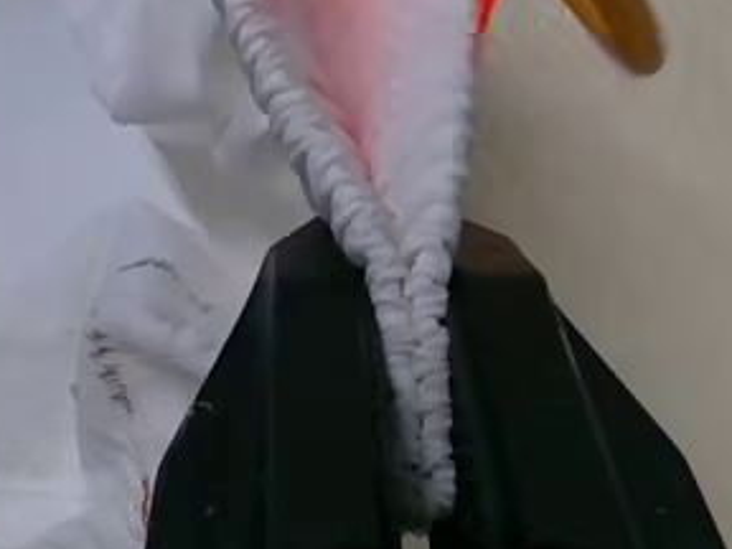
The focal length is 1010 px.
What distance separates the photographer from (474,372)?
0.068m

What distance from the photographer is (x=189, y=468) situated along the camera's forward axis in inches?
2.54

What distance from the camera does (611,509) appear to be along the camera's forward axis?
0.211 feet

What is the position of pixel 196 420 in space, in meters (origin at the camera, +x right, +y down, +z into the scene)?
(-0.011, 0.010, 0.067)

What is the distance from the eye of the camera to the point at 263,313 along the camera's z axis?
0.070 meters

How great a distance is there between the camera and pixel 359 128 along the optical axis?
0.277 feet

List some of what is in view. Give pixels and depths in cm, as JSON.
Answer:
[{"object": "gathered elastic", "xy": [316, 158], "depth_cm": 7.8}]

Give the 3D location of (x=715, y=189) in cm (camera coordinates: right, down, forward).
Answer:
(7.5, -1.9, 22.3)

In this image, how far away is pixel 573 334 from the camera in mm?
71

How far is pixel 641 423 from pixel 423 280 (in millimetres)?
17

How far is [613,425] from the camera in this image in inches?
2.67

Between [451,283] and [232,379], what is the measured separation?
0.056 feet

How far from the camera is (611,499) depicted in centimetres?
6.5
